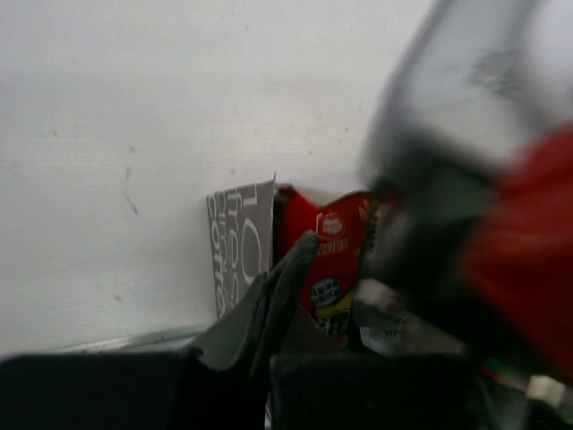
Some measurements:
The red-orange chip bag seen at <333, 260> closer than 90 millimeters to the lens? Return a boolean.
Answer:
False
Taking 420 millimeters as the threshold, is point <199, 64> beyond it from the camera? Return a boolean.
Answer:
False
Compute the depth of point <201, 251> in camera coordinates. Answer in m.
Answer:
0.337 meters.
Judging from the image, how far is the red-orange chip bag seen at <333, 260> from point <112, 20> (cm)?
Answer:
30.0 centimeters.
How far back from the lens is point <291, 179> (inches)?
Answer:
14.4 inches.
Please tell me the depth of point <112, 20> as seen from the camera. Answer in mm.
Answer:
307 millimeters.
